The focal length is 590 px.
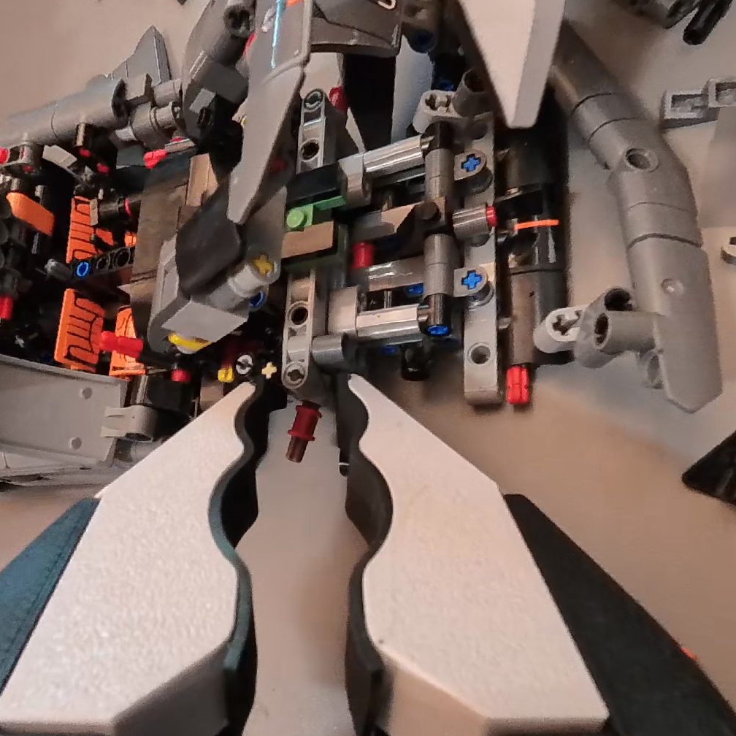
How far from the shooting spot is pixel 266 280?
116 millimetres

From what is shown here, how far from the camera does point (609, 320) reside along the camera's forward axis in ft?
0.383

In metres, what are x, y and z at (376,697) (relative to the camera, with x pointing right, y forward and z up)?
(0.001, 0.067, -0.040)

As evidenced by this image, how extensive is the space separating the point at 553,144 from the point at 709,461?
83 millimetres

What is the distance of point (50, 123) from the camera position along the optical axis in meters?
0.190

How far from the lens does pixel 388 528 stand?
8.8cm

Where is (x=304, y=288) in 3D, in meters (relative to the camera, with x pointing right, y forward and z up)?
(-0.017, 0.148, 0.018)

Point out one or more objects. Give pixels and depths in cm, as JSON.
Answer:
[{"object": "small red pin", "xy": [301, 427], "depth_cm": 14.8}, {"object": "lego model", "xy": [90, 271], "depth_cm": 17.3}]

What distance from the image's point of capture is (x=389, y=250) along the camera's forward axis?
6.33 inches

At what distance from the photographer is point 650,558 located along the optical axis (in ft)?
0.419

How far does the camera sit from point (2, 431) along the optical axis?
5.28 inches

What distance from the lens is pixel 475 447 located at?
150 millimetres
